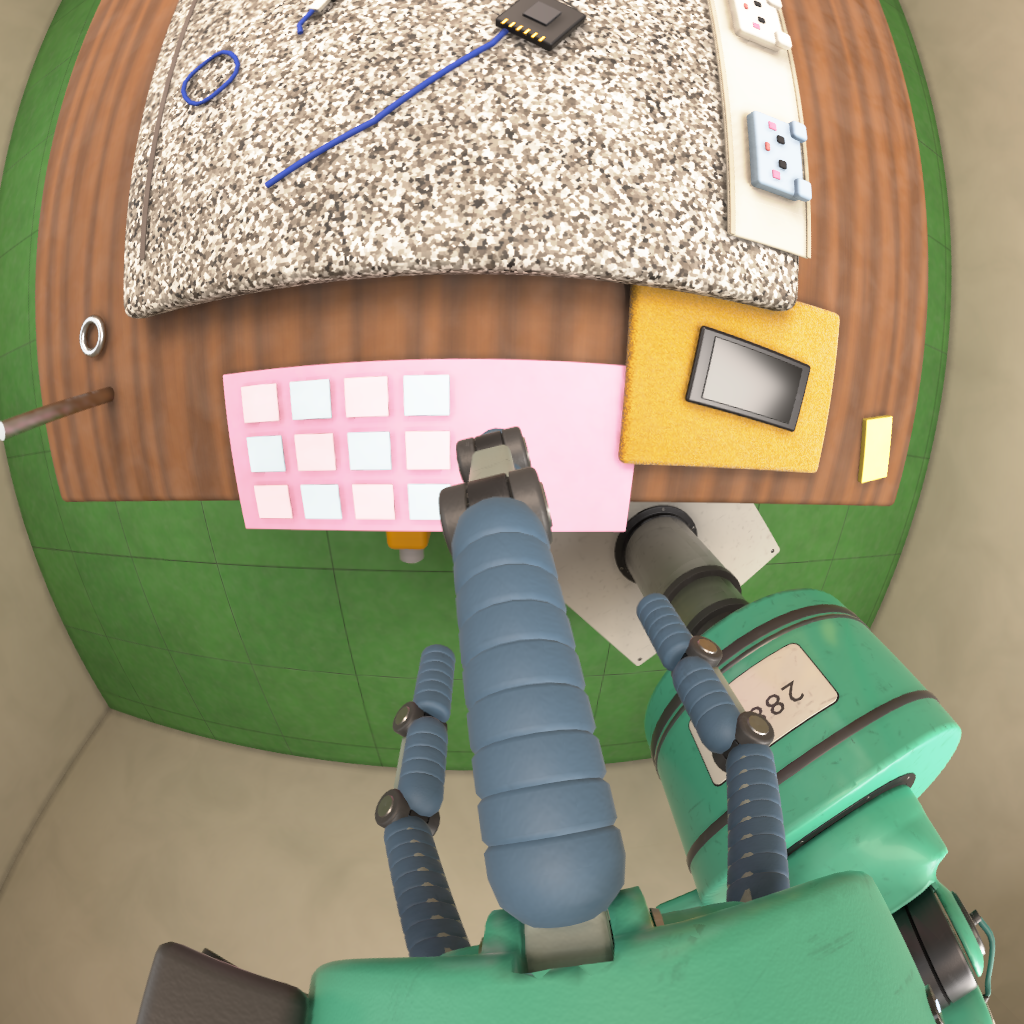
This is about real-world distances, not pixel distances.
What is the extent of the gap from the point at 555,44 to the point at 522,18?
4.3 centimetres

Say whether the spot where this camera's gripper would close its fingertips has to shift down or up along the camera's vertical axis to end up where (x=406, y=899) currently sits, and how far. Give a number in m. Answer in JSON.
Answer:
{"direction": "down", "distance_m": 0.070}

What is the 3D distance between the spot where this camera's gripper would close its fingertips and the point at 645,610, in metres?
0.051

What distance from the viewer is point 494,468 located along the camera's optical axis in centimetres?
9.1

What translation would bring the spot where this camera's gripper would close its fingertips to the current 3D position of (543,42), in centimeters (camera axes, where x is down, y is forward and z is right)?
(-44.7, 5.0, 1.9)

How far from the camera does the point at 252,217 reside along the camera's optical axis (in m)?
0.284

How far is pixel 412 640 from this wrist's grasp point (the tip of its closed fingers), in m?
1.320

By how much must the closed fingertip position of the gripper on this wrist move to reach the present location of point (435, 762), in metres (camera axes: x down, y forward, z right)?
(0.055, -0.040, -0.035)

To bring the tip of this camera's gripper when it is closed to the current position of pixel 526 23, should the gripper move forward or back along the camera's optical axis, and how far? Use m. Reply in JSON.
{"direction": "forward", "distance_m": 0.038}

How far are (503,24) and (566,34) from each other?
58 millimetres

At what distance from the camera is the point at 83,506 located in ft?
3.674

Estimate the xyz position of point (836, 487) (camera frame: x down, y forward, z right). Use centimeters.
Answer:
(-3.3, 47.3, 43.6)

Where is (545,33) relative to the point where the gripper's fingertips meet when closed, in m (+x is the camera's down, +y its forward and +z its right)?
(-0.456, 0.044, 0.021)

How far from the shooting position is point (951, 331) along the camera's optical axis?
1003 mm

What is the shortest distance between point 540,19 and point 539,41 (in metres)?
0.028

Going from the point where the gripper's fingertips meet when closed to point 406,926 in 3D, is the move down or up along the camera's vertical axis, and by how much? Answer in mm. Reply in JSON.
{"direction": "down", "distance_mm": 73}

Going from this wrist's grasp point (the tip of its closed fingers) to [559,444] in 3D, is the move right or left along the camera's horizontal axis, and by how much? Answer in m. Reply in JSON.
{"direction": "right", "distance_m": 0.039}

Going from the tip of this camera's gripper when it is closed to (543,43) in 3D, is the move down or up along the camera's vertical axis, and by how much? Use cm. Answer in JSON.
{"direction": "up", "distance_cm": 44.7}

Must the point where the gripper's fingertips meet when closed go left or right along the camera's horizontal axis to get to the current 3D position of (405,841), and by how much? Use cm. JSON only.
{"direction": "left", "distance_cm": 4.0}

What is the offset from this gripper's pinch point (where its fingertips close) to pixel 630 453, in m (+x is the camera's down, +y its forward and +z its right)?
(-0.090, 0.252, 0.110)
